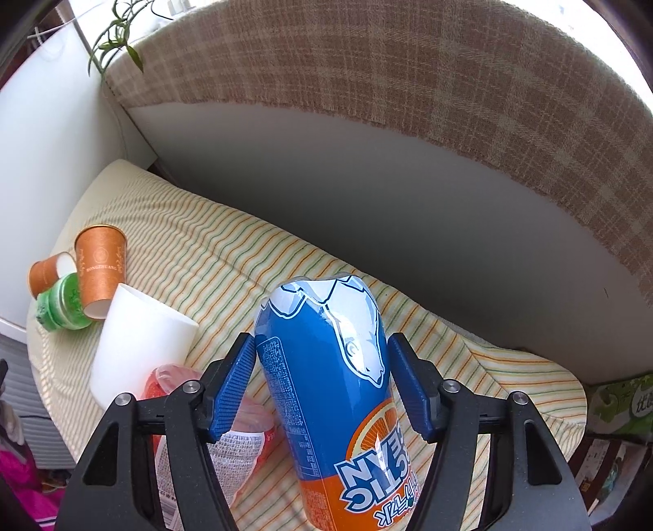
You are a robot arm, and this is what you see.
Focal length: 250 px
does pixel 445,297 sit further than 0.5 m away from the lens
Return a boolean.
False

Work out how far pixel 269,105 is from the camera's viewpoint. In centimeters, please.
21.4 cm.

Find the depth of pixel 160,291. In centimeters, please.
20.9 cm.

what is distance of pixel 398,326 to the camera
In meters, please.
0.169 m.

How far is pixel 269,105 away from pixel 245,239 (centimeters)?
14.3 cm.

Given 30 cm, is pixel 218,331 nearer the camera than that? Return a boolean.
True

